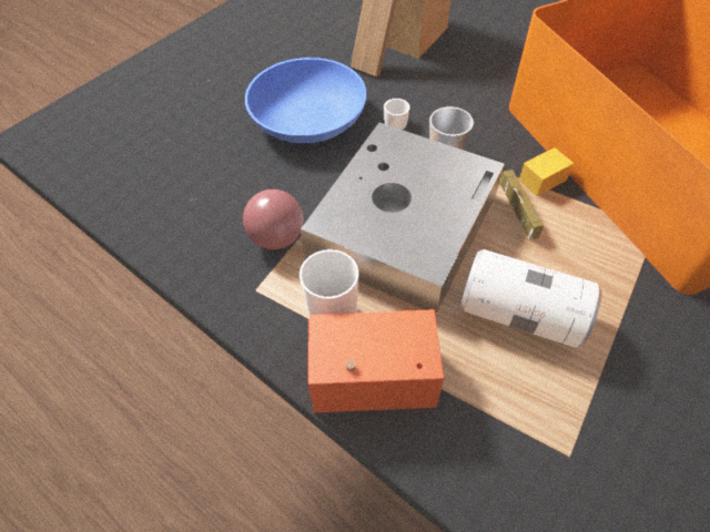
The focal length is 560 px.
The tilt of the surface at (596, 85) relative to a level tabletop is 90°.
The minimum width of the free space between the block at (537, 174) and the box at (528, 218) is 0.5 inches.
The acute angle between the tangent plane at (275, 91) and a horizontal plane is 41°.
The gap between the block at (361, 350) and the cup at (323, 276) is 0.3 inches.
